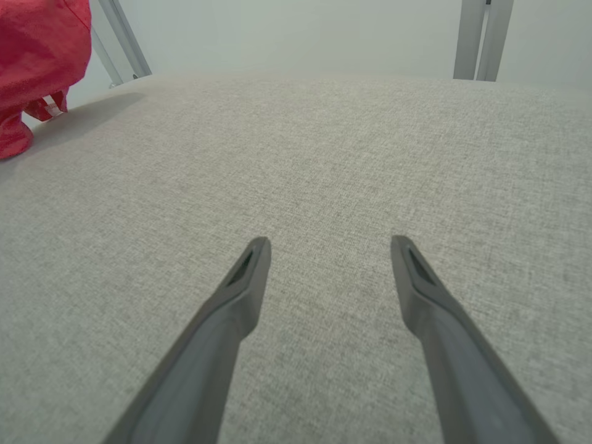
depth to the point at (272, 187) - 0.187 m
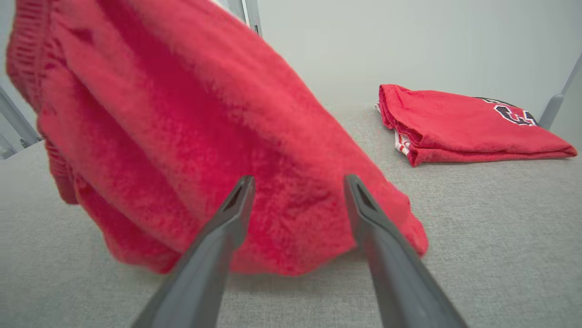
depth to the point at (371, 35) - 0.637 m
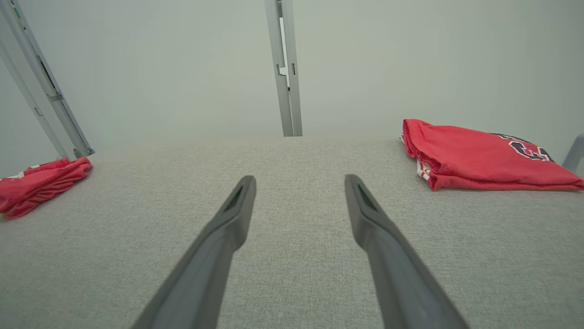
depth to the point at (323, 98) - 0.783 m
